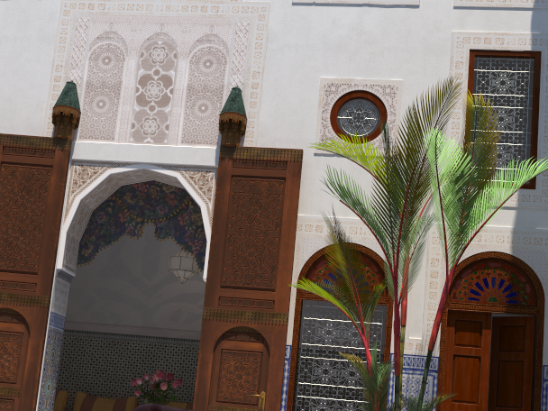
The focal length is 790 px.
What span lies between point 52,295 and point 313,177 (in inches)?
77.9

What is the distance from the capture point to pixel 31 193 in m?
5.58

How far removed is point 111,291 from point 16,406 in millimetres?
2668

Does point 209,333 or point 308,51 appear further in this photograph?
point 308,51

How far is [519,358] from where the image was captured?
5.04 metres

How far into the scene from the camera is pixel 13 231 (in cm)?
551

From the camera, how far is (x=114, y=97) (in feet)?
19.0

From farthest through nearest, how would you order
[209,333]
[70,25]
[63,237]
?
[70,25], [63,237], [209,333]

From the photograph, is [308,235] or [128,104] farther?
[128,104]

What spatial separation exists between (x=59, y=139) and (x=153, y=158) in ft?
2.25

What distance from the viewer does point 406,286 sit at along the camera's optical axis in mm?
4297

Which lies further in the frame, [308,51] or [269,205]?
[308,51]

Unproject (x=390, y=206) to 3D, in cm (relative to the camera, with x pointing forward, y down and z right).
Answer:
(421, 1, 62)

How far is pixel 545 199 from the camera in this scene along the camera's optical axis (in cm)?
524

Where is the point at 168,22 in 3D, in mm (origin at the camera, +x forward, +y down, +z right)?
(5918, -1307, -768)

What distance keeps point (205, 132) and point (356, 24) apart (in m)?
1.31

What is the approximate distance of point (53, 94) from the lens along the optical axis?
586 centimetres

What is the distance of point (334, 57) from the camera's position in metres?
5.70

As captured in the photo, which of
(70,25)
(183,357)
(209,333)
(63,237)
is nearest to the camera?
(209,333)

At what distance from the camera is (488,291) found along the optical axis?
5.14 meters

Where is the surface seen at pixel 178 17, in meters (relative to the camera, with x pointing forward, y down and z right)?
(5.92, -1.34, -0.70)

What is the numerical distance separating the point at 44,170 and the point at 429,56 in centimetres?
280

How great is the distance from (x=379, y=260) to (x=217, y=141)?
141cm
